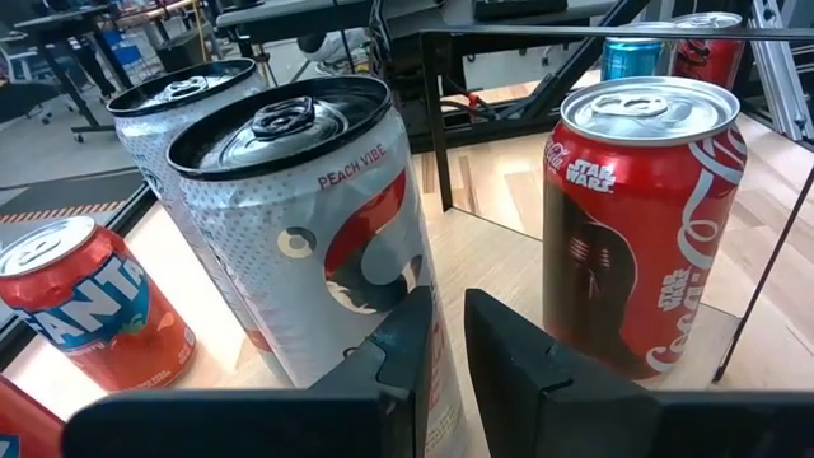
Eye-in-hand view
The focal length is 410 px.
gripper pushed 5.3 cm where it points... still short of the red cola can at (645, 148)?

No.

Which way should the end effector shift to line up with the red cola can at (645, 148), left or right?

That's right.

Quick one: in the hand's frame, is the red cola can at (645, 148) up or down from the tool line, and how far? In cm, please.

Move the gripper 3.7 cm up.

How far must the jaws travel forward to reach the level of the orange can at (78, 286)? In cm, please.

Still 11.2 cm.

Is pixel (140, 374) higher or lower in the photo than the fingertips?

In the photo, pixel (140, 374) appears lower than the fingertips.

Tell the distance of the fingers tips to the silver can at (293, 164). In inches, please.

2.1 in away.

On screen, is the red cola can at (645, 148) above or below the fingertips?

In the image, the red cola can at (645, 148) is above the fingertips.

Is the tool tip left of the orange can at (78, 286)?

No.

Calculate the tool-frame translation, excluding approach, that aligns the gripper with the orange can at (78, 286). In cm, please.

Move the gripper 20.1 cm left and 5.4 cm down.

